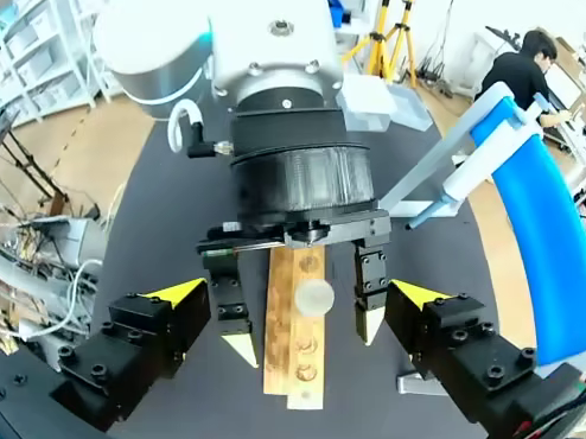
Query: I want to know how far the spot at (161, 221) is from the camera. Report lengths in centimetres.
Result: about 38.8 centimetres
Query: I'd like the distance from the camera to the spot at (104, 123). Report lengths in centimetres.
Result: about 159.3 centimetres
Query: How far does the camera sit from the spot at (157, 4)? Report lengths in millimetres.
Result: about 112 millimetres
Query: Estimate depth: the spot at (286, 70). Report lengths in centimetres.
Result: about 13.1 centimetres
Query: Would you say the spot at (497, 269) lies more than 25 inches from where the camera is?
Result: yes
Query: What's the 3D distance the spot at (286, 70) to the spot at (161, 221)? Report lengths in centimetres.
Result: about 35.2 centimetres
